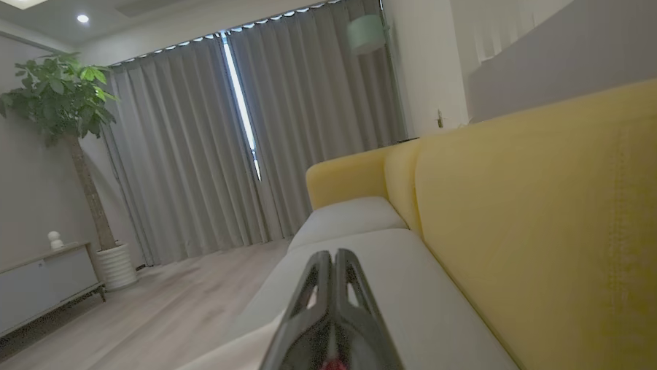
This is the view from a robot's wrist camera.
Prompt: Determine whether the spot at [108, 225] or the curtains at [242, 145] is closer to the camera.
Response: The spot at [108, 225].

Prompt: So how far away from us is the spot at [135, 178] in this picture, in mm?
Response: Around 3720 millimetres.

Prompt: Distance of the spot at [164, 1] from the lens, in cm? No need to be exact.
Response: Around 330 centimetres.

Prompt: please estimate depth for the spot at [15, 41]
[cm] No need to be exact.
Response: Around 296 centimetres.

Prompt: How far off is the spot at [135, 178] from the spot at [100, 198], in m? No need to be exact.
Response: Around 0.42 metres.

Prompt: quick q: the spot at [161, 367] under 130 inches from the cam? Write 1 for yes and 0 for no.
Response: 1

